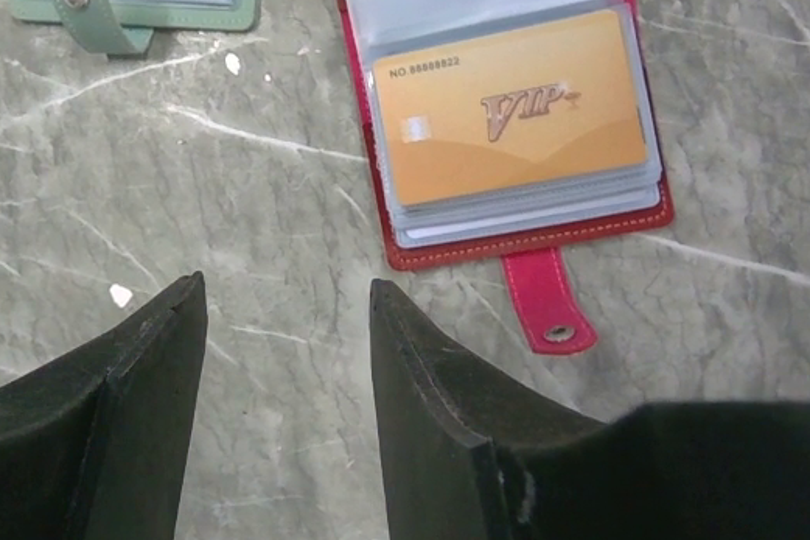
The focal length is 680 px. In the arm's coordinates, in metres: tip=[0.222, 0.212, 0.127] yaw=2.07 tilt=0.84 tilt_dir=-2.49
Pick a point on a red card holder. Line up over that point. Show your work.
Red card holder: at (418, 259)
Going straight down, the gripper lands at: (345, 244)
Offset right in the picture ≈ 0.028 m
Offset up in the picture ≈ -0.004 m
Picture right, in the arm's axes = (cos(yaw), sin(yaw)) = (cos(2.07), sin(2.07)) = (-0.479, 0.878)
Picture up, in the arm's axes = (-sin(yaw), cos(yaw)) = (-0.878, -0.479)
Move = offset right · picture right + offset up · picture up = 0.028 · (-0.479, 0.878) + (-0.004) · (-0.878, -0.479) = (-0.010, 0.027) m
Goal = tip + move = (0.222, 0.212) + (-0.010, 0.027) = (0.212, 0.239) m
Length of the move = √((-0.010)² + 0.027²) = 0.029 m
Lined up before the move (within 0.02 m)? 0.029 ≥ 0.02, so no
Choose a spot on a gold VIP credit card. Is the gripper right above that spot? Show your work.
Gold VIP credit card: at (509, 112)
Going straight down, the gripper lands at: (345, 244)
Offset right in the picture ≈ 0.060 m
Offset up in the picture ≈ 0.049 m
Picture right, in the arm's axes = (cos(yaw), sin(yaw)) = (cos(2.07), sin(2.07)) = (-0.479, 0.878)
Picture up, in the arm's axes = (-sin(yaw), cos(yaw)) = (-0.878, -0.479)
Move = offset right · picture right + offset up · picture up = 0.060 · (-0.479, 0.878) + 0.049 · (-0.878, -0.479) = (-0.072, 0.029) m
Goal = tip + move = (0.222, 0.212) + (-0.072, 0.029) = (0.150, 0.241) m
Length of the move = √((-0.072)² + 0.029²) = 0.078 m
Lined up (within 0.02 m)? 0.078 ≥ 0.02, so no
